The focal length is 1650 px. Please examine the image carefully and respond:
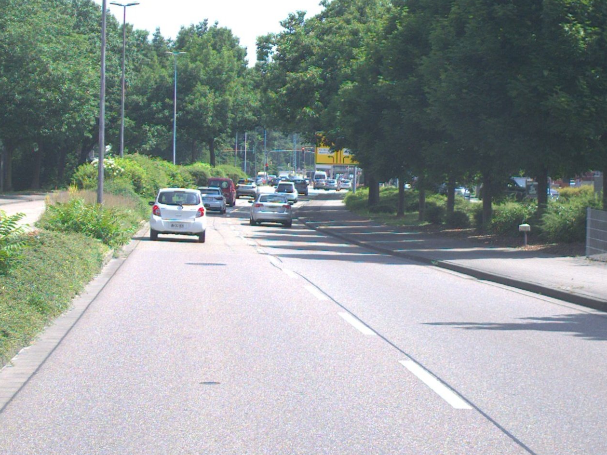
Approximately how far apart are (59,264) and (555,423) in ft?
40.4

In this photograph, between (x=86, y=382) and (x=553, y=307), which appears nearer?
(x=86, y=382)

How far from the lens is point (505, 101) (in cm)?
3921

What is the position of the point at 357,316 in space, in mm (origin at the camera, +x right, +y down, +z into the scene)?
(662, 1080, 20158)

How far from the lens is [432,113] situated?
46419 mm

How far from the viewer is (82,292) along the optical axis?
20.0 m

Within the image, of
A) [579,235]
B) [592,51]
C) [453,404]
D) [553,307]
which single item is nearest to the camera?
[453,404]

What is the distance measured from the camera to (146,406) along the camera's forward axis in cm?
1161

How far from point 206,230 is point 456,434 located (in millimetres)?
36404

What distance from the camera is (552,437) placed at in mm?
10364

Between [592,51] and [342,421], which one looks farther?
[592,51]

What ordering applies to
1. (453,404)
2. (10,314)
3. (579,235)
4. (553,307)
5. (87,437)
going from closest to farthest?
(87,437), (453,404), (10,314), (553,307), (579,235)

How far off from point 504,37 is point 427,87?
6259mm

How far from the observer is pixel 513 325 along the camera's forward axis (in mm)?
19309

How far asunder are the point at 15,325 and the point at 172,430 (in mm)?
4803

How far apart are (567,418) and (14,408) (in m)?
3.82

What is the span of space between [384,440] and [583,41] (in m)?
27.6

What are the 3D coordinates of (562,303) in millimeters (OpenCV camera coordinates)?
(3628, 1061, 23253)

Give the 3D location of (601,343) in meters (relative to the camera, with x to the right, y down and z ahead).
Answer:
(3.10, 1.19, 17.23)

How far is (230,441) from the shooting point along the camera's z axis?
10072mm

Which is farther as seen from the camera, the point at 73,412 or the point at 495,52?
the point at 495,52

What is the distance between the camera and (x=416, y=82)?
47.2m

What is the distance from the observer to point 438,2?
47184mm
